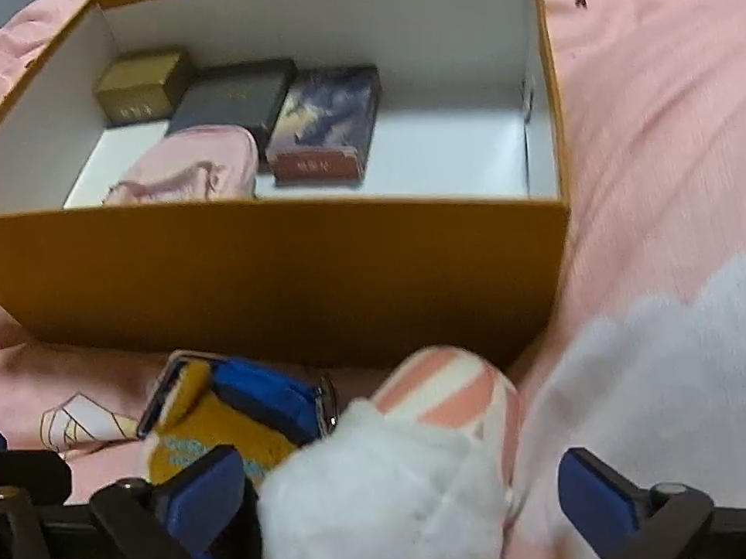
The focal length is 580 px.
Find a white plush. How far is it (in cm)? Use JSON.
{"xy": [390, 523], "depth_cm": 16.2}
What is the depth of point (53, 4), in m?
0.530
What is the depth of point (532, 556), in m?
0.180
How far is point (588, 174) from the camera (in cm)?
24.8
